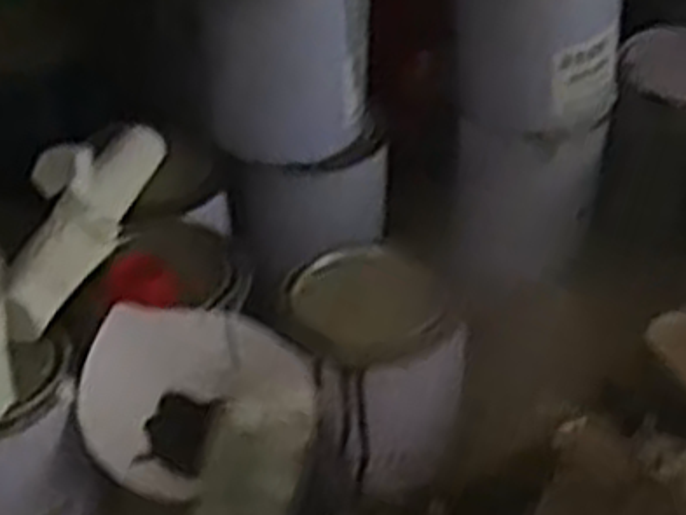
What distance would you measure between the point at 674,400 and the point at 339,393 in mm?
184

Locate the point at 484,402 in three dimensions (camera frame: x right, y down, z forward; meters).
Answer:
(0.102, 0.104, 0.883)

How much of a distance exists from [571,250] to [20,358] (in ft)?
1.360

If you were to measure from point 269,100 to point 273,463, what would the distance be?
15.97 inches

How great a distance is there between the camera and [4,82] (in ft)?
2.637

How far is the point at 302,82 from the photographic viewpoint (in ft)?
2.454

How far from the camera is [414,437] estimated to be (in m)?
0.705

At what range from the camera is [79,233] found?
2.256 feet

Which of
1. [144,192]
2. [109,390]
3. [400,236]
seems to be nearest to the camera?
[109,390]

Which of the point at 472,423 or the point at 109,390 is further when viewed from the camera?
the point at 472,423

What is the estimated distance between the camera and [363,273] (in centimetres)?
68.8

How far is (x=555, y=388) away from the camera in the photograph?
87.9 centimetres

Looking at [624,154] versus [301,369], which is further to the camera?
[624,154]

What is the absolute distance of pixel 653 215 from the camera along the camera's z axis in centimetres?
85.4

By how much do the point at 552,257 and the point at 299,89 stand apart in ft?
0.775

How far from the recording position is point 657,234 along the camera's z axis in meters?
0.855

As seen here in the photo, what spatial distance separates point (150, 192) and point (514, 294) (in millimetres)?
276

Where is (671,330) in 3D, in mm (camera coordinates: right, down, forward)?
(184, 41, 694)

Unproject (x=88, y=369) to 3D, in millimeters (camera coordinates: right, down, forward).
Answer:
(-135, 59, 649)

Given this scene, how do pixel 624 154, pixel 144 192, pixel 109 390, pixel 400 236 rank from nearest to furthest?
pixel 109 390 → pixel 144 192 → pixel 624 154 → pixel 400 236

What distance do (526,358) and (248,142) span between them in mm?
260

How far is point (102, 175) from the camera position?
0.729 m

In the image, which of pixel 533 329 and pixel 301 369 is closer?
pixel 301 369
